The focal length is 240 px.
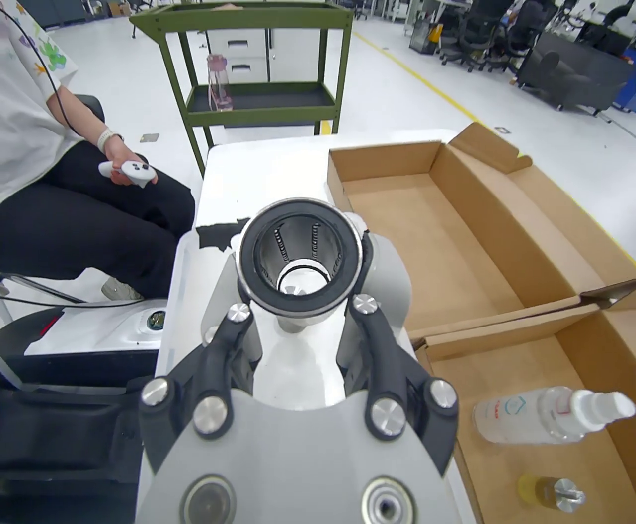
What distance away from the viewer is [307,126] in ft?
5.54

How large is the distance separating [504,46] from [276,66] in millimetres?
3211

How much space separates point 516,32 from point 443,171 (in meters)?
3.89

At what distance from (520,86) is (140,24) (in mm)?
3683

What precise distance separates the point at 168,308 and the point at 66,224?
0.45 meters

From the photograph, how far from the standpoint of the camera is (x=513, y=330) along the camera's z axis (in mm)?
212

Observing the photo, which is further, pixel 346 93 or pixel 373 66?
pixel 373 66

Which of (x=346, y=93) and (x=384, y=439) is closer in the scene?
(x=384, y=439)

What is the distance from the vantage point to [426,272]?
323 mm

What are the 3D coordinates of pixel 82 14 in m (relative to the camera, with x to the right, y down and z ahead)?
(-3.987, -4.228, 3.590)

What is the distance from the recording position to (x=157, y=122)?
69.99 inches

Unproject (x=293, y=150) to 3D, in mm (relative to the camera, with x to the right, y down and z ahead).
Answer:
(-33, -222, 516)

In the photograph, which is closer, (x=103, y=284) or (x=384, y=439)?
(x=384, y=439)

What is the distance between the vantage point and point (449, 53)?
2937 millimetres

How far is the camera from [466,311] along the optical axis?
288 mm

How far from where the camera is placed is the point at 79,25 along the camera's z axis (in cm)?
372.1

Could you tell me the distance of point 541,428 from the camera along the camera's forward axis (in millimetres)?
147
